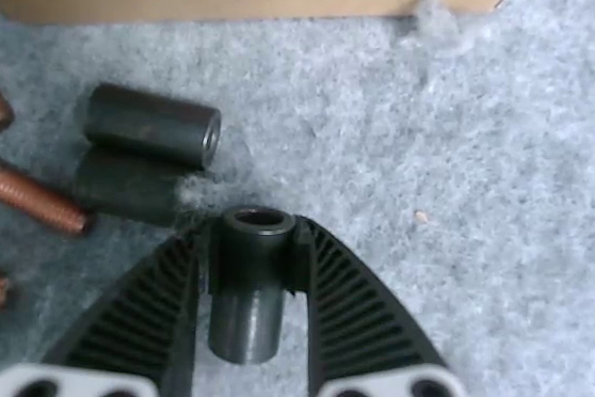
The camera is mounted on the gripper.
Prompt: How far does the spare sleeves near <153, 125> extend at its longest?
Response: I make the spare sleeves near <153, 125> about 3.5 cm.

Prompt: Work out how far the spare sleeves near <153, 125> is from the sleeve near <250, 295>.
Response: About 5.0 cm apart.

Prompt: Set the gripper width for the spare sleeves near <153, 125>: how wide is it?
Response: Maybe 1.7 cm.

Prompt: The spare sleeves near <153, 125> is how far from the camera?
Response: The camera is 12.7 cm from the spare sleeves near <153, 125>.

